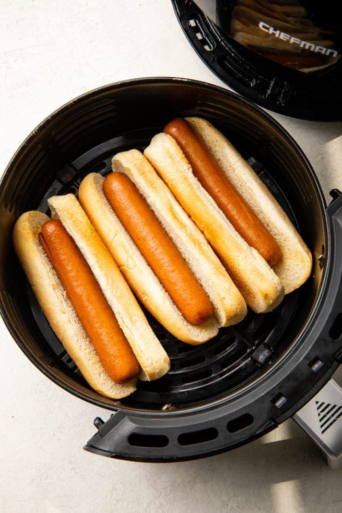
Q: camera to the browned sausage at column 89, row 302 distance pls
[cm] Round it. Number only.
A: 51
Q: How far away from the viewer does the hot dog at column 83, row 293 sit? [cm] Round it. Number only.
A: 52
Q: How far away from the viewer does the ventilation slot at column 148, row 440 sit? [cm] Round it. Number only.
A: 49
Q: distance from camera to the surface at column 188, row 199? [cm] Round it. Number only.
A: 53
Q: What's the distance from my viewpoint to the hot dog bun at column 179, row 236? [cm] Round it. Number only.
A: 53
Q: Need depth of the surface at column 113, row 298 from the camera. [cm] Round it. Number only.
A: 53
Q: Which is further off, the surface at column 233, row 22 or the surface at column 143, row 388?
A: surface at column 143, row 388
